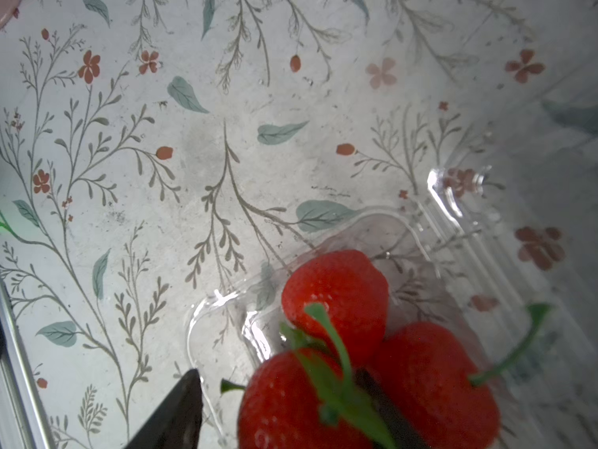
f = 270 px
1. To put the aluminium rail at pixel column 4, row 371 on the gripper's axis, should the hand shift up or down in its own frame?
down
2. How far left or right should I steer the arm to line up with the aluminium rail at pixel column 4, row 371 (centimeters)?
18.3 centimeters left
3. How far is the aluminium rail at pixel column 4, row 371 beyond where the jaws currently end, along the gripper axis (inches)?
about 2.2 inches
